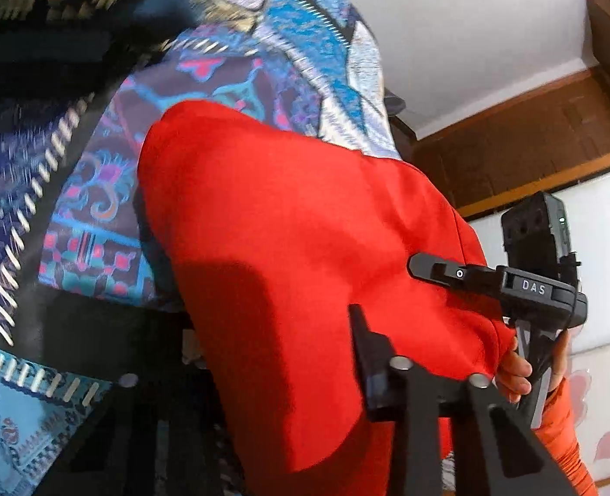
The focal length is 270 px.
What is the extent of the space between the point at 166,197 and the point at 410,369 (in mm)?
108

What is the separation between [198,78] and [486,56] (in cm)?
193.3

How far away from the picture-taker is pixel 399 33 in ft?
3.513

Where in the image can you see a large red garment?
(295, 235)

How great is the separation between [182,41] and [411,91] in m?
1.877

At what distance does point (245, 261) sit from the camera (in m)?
0.086

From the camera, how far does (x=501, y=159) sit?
4.724 ft

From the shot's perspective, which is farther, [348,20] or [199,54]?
[348,20]

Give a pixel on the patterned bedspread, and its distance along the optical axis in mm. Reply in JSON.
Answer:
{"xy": [86, 208], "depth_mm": 102}

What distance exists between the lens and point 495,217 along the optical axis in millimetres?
980

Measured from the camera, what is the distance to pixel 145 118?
13.3cm

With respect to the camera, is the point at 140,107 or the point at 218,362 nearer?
the point at 218,362

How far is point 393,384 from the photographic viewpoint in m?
0.073

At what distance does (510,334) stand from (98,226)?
0.804 feet

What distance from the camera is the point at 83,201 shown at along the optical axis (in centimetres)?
10.1

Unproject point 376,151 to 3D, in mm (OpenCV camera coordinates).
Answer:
(95, -127, 331)

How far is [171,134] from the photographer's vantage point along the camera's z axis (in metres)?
0.105

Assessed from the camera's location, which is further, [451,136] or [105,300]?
[451,136]

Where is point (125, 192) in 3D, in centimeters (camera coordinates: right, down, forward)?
(-9.7, -3.0, 12.0)
